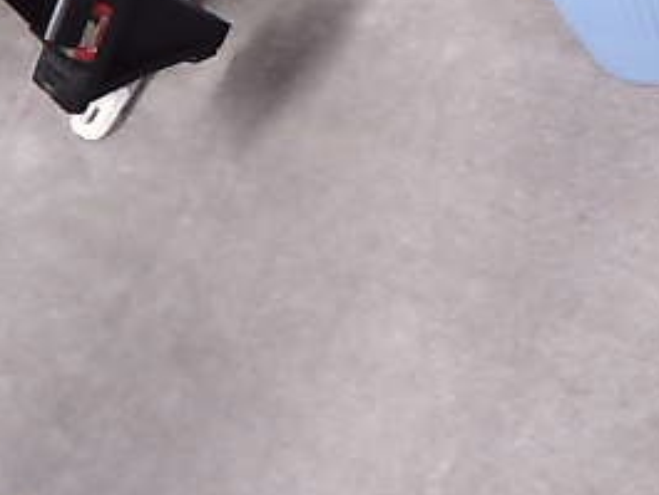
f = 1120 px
> Does the surface at (160,200) or the surface at (540,264) sit farther from the camera?
the surface at (160,200)
> Looking at this photo, what's the depth of the surface at (386,11)? Roughly is fine. Say it as you would aloud.
four hundred twenty-eight millimetres
> At what distance from the camera does the surface at (36,332) appear? Roughly is fine. Say it as you would aloud.
four hundred thirty-six millimetres
> How far would I have to move to get from the surface at (36,332) to the surface at (386,11) in a straight line? Roughly is fine. Say it as you would aloud.
one hundred eighty-two millimetres
> distance from camera to the surface at (344,150)? Roughly is fine. Say it as you would aloud.
four hundred twelve millimetres
> Taking depth into account, what's the distance between the surface at (384,212) and the surface at (160,200)? Roughly is fine. Say it as you would aloud.
ninety-five millimetres
> Please tell me the depth of the surface at (384,212) as seen from the camera. Roughly is fine. Say it as you would aloud.
three hundred ninety-five millimetres
> I need the actual distance from the surface at (185,26) to the surface at (540,264), not the on-screen one. Roughly is fine. Say it as you would aloud.
one hundred forty-eight millimetres
